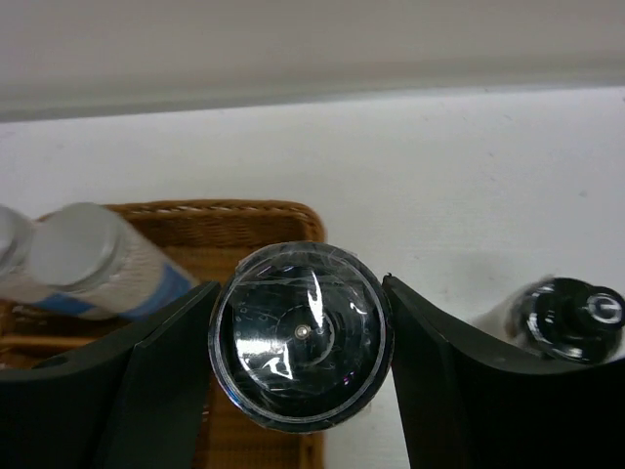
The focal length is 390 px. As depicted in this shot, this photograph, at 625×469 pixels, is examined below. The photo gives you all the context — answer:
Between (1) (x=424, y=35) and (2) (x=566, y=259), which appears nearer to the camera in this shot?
(2) (x=566, y=259)

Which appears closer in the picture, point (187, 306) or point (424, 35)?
point (187, 306)

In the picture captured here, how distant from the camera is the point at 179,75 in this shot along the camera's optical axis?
0.476 meters

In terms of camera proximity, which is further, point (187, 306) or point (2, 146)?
point (2, 146)

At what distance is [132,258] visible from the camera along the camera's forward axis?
0.255 m

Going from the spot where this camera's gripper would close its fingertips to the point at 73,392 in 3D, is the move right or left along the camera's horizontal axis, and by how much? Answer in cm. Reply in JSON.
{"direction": "left", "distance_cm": 3.2}

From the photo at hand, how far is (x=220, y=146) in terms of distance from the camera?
1.492 ft

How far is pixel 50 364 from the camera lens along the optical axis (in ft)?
0.236

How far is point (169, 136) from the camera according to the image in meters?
0.470

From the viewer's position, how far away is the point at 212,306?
0.131 meters

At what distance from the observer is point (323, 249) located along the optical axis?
0.137m

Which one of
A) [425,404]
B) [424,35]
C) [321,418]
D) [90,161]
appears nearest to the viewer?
[425,404]

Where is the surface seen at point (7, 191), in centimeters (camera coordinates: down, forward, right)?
(-5.6, 46.1, -37.3)

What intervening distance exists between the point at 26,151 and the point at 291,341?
1.739 feet

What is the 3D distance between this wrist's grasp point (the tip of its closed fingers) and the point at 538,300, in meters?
0.166

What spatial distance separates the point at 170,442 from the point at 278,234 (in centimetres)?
27.1

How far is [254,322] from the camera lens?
127 millimetres

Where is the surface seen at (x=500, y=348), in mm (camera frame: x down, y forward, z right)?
(23, 79, 38)

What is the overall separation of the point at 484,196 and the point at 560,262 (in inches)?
3.62

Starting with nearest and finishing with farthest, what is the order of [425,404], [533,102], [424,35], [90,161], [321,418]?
1. [425,404]
2. [321,418]
3. [424,35]
4. [533,102]
5. [90,161]

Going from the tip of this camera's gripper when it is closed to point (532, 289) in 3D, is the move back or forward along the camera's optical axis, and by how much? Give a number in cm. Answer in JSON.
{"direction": "forward", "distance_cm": 9.1}

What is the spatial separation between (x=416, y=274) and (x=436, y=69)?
25.3cm

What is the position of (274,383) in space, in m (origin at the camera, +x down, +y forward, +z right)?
(0.046, 0.122, -0.012)

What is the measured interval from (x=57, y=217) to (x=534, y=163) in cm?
43.1

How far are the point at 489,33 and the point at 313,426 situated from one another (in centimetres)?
43.9

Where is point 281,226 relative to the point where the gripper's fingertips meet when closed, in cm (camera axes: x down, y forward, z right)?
(-3.0, 20.1, -2.4)

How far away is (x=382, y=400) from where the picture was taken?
322mm
